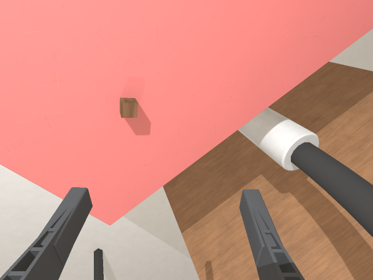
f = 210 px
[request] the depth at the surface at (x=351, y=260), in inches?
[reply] approx. 18.0 inches
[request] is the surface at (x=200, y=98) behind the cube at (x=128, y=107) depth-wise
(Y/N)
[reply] Y
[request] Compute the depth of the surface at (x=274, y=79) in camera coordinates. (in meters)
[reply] approx. 0.337 meters
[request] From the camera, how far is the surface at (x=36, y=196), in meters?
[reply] approx. 1.208 meters
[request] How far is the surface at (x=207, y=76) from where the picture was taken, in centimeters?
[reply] approx. 29.4 centimeters
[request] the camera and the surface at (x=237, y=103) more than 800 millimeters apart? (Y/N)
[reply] N
